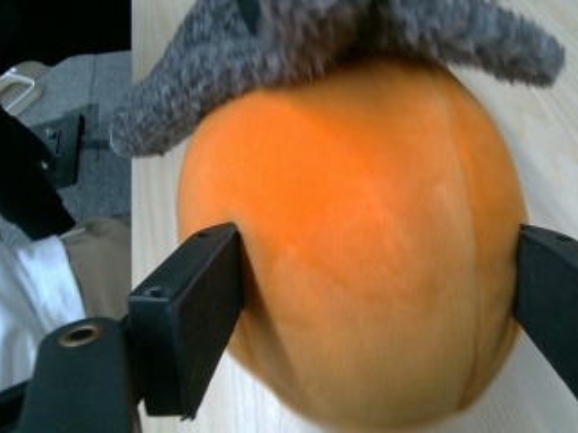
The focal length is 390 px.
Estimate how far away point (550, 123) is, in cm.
23.8
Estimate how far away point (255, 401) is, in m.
0.173
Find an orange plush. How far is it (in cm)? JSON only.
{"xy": [353, 165], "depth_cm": 8.5}
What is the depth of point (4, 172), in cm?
38.8
